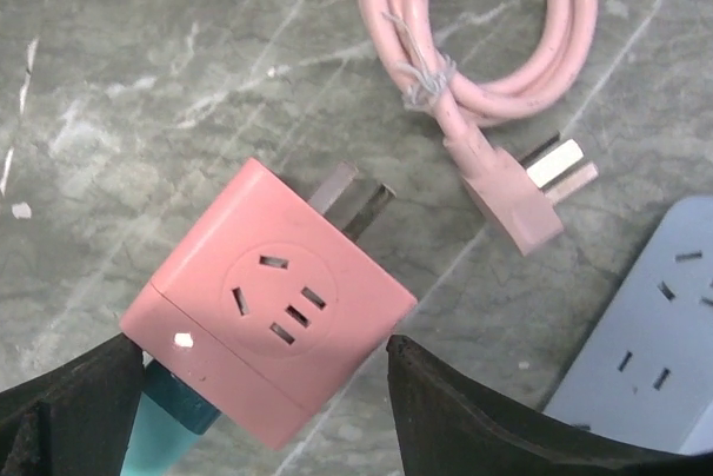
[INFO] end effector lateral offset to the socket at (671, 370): 5.2 inches right.
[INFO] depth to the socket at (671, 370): 6.5 inches.
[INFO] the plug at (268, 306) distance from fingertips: 0.8 inches.
